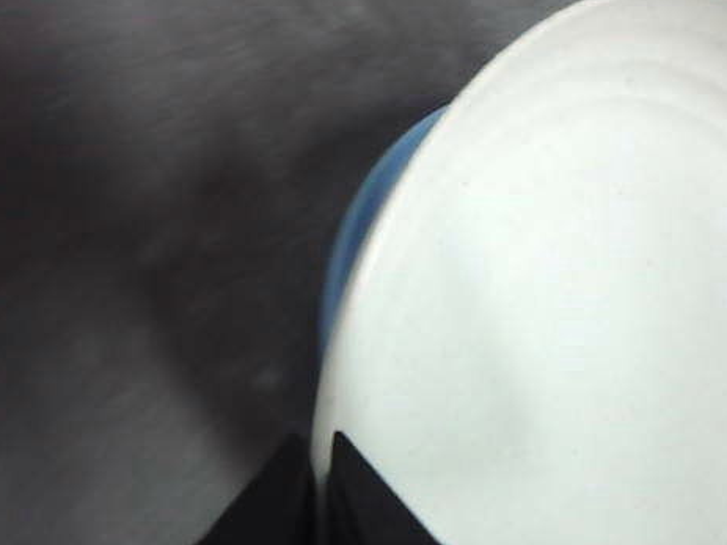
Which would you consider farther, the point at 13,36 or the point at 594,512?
the point at 13,36

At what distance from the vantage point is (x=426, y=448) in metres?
0.12

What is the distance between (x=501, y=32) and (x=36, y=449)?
250mm

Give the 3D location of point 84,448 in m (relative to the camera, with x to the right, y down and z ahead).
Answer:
(-0.085, 0.054, 0.213)

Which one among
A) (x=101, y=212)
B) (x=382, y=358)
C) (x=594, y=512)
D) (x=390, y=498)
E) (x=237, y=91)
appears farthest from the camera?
(x=237, y=91)

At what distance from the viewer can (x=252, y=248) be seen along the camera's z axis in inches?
9.87

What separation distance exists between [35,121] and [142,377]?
0.301ft

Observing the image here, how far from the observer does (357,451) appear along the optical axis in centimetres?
11.2

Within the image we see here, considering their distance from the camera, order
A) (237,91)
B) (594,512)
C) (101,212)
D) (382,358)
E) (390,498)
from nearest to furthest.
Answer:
(390,498), (382,358), (594,512), (101,212), (237,91)

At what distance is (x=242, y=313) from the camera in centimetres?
24.4

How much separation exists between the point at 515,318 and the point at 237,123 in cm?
16.1

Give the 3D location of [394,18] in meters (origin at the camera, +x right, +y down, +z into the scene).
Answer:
(0.013, -0.106, 0.300)

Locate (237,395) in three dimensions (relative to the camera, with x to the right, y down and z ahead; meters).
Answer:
(-0.042, 0.041, 0.236)

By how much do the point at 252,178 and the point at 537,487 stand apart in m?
0.16

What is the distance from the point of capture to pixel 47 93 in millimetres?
235

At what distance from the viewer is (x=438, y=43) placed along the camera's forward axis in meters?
0.30

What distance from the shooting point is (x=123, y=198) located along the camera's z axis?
0.776 feet

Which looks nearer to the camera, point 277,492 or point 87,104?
point 277,492

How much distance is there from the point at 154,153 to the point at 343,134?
7.3 centimetres

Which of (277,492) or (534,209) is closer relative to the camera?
(277,492)

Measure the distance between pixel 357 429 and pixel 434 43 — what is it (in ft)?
0.74

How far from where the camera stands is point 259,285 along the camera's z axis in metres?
0.25

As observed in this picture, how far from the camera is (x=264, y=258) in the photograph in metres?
0.25
